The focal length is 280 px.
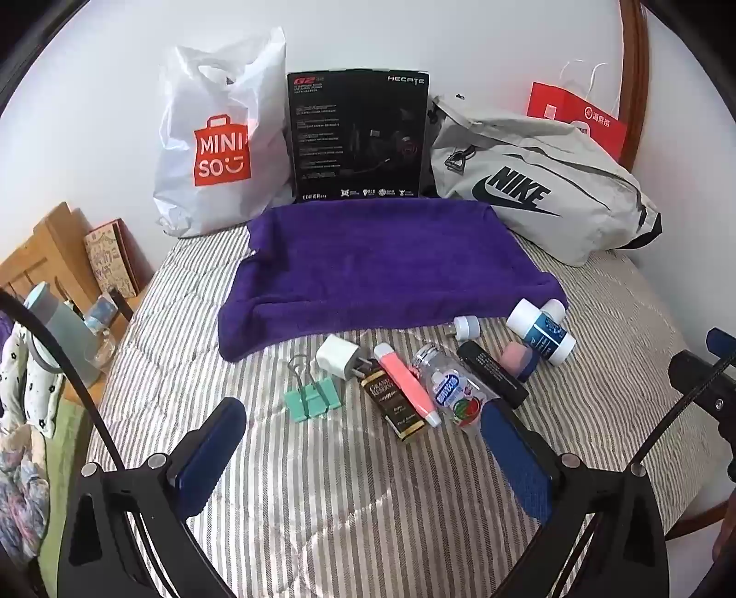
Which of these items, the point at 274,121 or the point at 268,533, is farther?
the point at 274,121

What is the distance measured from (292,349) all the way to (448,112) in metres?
0.393

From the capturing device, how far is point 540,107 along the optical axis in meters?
0.340

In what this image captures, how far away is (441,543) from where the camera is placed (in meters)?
0.147

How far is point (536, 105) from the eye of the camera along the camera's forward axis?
349 mm

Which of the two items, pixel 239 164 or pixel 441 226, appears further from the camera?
pixel 441 226

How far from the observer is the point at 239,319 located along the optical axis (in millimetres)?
232

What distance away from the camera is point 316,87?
300mm

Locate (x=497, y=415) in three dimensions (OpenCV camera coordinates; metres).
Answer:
(0.051, 0.037, 0.095)

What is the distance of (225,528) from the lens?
149mm

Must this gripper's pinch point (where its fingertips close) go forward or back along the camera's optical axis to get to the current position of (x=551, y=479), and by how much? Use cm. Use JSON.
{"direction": "back", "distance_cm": 7.5}

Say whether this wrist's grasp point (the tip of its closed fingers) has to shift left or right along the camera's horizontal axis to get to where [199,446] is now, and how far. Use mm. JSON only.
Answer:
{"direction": "left", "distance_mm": 51}

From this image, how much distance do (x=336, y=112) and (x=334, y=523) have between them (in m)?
0.481

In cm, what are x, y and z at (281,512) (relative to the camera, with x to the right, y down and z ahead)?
(-6.0, 14.0, 16.4)

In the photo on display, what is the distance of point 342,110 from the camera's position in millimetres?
333

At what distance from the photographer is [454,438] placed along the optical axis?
20.3cm

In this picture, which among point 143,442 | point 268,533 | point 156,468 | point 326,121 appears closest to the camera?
point 156,468

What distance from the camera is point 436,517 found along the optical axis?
161 mm

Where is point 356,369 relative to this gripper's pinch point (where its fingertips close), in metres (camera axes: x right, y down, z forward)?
(-0.006, 0.007, 0.103)

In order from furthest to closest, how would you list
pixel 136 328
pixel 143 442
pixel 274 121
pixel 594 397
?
pixel 274 121, pixel 136 328, pixel 594 397, pixel 143 442

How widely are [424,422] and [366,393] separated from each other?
54 mm

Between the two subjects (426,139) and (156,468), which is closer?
(156,468)

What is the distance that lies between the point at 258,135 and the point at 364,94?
0.536 feet

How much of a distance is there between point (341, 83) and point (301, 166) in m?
0.153

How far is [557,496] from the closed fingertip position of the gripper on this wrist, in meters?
0.096

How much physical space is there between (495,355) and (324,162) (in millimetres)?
371

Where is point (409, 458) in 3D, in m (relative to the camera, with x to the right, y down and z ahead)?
(0.035, 0.105, 0.193)
